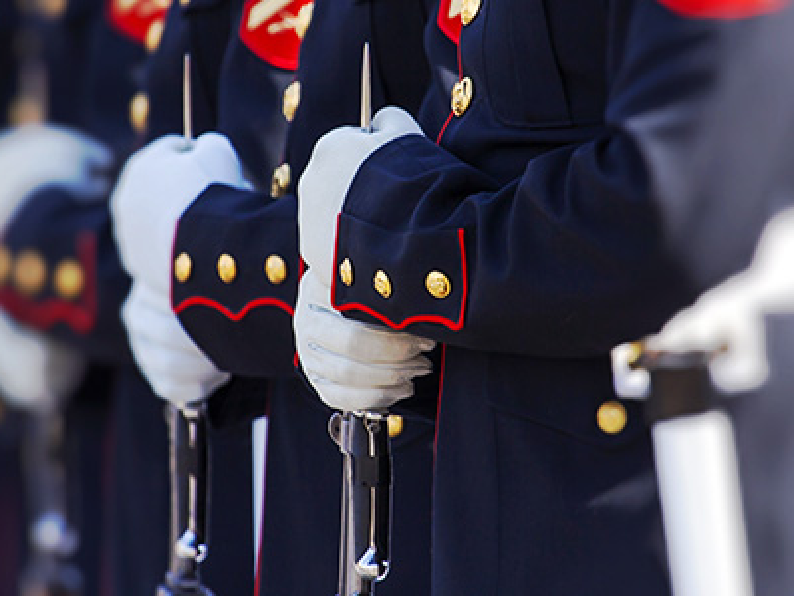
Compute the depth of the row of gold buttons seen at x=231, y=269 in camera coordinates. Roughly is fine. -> About 1.8 metres from the camera.
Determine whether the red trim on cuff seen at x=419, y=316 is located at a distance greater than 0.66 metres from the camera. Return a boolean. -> true
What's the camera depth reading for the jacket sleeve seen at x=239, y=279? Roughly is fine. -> Depth: 1.8 metres.
